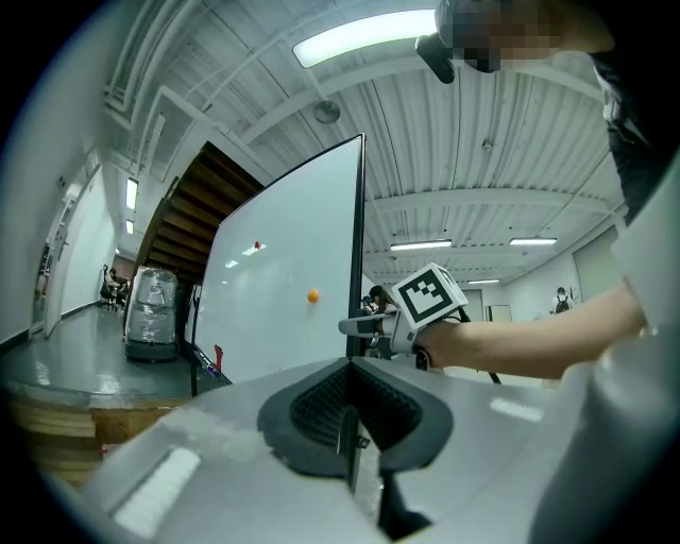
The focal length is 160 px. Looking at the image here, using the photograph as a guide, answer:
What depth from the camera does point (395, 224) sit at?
2824 millimetres

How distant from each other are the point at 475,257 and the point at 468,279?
898mm

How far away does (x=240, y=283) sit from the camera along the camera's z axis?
564 millimetres

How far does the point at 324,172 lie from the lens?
47.2 cm

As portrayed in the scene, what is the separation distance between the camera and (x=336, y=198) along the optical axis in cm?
40.8

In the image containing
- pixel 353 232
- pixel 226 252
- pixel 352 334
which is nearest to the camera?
pixel 352 334

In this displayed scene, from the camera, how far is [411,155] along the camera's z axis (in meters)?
1.484

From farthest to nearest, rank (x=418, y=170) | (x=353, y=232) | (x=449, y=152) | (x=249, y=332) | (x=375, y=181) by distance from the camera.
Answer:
1. (x=375, y=181)
2. (x=418, y=170)
3. (x=449, y=152)
4. (x=249, y=332)
5. (x=353, y=232)

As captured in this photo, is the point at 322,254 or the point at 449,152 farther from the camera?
the point at 449,152

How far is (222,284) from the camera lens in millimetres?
673

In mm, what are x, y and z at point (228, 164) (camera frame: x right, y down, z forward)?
(-1362, -1307, 1459)

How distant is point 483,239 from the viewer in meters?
2.759

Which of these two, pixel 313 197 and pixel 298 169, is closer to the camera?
pixel 313 197

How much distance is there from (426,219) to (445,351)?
9.584 ft

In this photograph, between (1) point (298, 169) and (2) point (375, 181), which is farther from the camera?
(2) point (375, 181)

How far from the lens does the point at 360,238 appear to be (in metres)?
0.336

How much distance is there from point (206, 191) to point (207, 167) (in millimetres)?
341

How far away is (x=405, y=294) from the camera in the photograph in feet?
0.609

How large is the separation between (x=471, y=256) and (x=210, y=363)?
4787mm

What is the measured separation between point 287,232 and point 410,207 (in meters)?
2.118

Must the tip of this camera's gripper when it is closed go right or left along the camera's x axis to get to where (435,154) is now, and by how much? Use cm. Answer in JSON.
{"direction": "right", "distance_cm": 101.7}

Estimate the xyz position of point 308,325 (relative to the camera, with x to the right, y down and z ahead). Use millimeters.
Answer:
(-76, 116, 341)

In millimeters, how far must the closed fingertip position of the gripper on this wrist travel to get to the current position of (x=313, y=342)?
241

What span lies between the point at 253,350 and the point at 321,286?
313mm

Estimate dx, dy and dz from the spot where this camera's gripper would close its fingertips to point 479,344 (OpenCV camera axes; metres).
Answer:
(0.143, 0.026, 0.027)

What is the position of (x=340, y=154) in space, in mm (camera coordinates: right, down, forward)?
(-8, -395, 462)

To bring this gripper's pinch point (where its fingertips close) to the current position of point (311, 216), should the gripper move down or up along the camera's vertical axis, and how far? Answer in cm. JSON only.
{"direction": "up", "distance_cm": 21.6}
